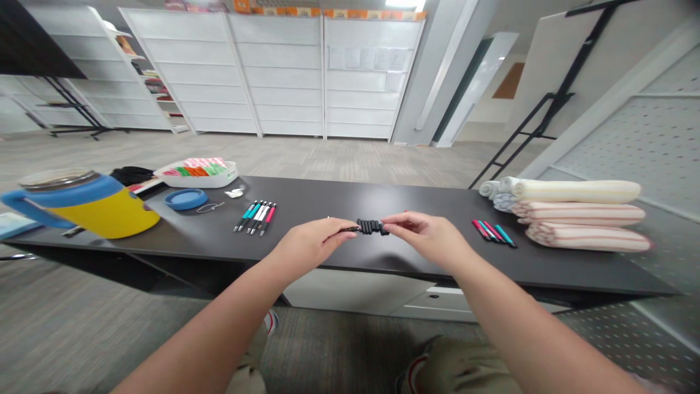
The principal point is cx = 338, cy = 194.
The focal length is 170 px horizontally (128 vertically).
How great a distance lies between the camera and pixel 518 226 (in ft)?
1.501

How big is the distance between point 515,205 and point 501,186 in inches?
3.86

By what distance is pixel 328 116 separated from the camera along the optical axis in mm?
2724

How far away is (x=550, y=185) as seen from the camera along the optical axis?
0.404 meters

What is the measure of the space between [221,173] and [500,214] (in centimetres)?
87.8

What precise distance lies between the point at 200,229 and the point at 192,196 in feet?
0.497

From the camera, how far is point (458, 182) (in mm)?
1859

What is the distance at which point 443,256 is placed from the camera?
9.39 inches

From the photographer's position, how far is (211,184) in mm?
541

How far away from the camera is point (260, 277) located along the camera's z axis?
22.2 cm

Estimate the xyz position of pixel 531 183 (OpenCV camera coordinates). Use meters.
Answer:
(0.476, -0.035, 0.417)

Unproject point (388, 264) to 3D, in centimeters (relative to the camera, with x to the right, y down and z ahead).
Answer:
(10.3, 19.2, 35.4)

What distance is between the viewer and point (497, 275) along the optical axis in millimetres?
213

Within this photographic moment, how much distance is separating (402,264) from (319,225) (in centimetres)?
23.1

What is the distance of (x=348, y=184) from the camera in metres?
1.975

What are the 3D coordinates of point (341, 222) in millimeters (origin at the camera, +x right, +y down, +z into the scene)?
(4, 55, 254)

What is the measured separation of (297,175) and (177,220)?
1.442 metres
